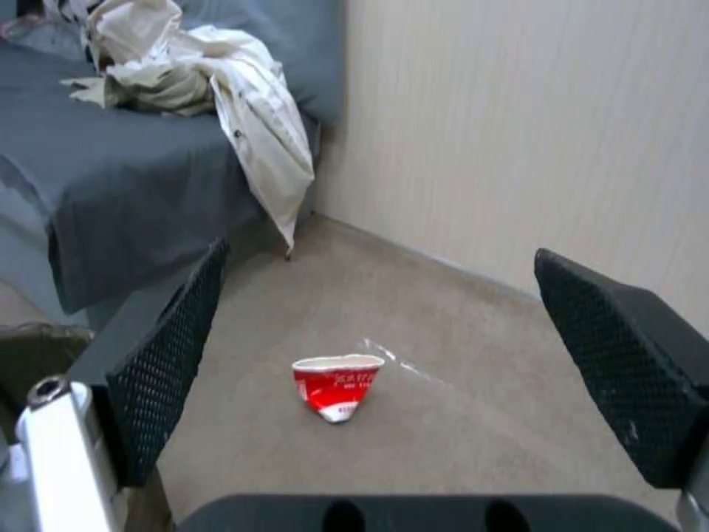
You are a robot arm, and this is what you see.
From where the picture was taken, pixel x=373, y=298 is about 93.6 cm away.
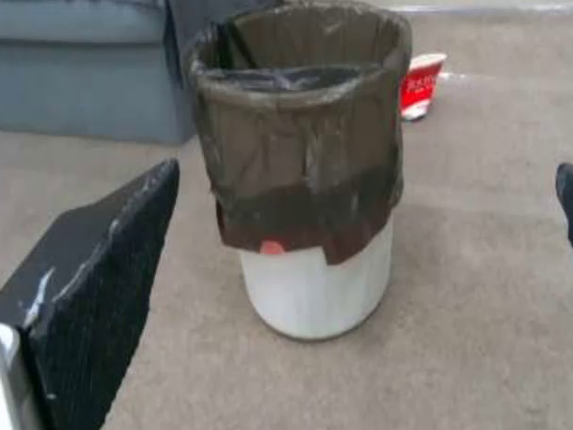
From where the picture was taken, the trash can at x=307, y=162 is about 42.5 cm away.
